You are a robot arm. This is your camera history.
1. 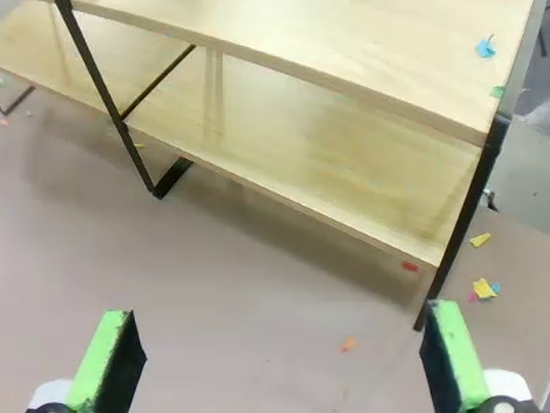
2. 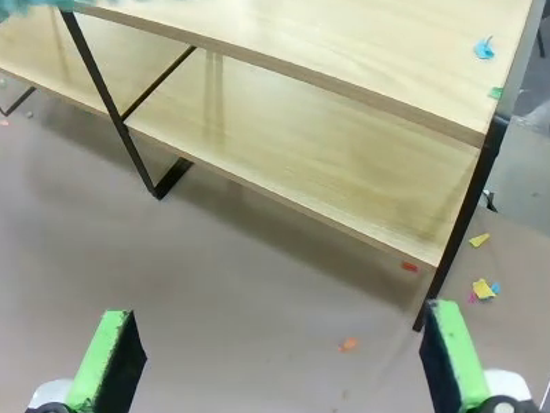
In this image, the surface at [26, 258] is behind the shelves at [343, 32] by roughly 31 cm.
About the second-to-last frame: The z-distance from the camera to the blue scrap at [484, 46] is 34 cm.
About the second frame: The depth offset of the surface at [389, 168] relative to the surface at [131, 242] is -17 cm.
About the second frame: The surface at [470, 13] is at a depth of 36 cm.
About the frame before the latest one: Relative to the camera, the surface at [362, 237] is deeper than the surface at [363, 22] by 11 cm.
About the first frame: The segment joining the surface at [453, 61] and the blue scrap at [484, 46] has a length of 3 cm.
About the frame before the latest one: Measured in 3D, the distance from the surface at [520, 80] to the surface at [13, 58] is 70 cm.
